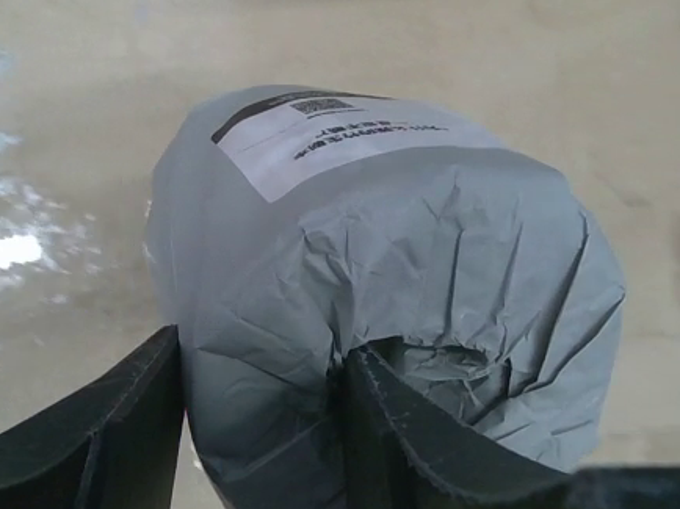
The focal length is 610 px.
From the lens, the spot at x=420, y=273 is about 119 mm away.
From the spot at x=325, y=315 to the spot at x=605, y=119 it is 316 mm.
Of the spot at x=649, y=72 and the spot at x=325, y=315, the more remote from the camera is the spot at x=649, y=72.
